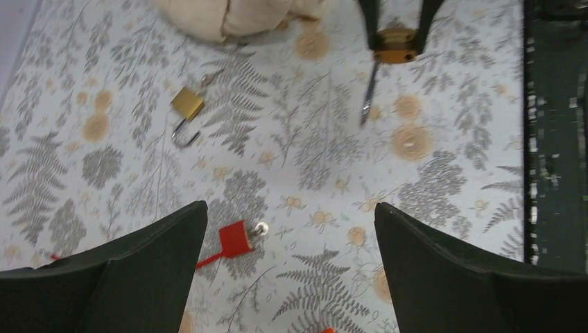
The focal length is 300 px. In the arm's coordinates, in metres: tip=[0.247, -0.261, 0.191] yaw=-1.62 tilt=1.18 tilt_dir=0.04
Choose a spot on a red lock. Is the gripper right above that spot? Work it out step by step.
Red lock: at (234, 238)
Where the gripper would land: (326, 235)
Error right in the picture ≈ -0.096 m
Error up in the picture ≈ -0.004 m
Picture right, in the arm's axes = (cos(yaw), sin(yaw)) = (cos(-1.62), sin(-1.62)) = (-0.049, -0.999)
Picture up, in the arm's axes = (-sin(yaw), cos(yaw)) = (0.999, -0.049)
Move = error right · picture right + error up · picture up = -0.096 · (-0.049, -0.999) + (-0.004) · (0.999, -0.049) = (0.001, 0.096) m
New position = tip + move = (0.247, -0.261) + (0.001, 0.096) = (0.248, -0.165) m
Distance to move = √(0.001² + 0.096²) = 0.096 m
Lined up (within 0.02 m)? 0.096 ≥ 0.02, so no
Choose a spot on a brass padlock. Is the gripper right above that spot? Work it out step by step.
Brass padlock: at (187, 104)
Where the gripper would land: (326, 235)
Error right in the picture ≈ -0.169 m
Error up in the picture ≈ 0.161 m
Picture right, in the arm's axes = (cos(yaw), sin(yaw)) = (cos(-1.62), sin(-1.62)) = (-0.049, -0.999)
Picture up, in the arm's axes = (-sin(yaw), cos(yaw)) = (0.999, -0.049)
Move = error right · picture right + error up · picture up = -0.169 · (-0.049, -0.999) + 0.161 · (0.999, -0.049) = (0.169, 0.161) m
New position = tip + move = (0.247, -0.261) + (0.169, 0.161) = (0.416, -0.100) m
Distance to move = √(0.169² + 0.161²) = 0.233 m
Lined up (within 0.02 m)? 0.233 ≥ 0.02, so no
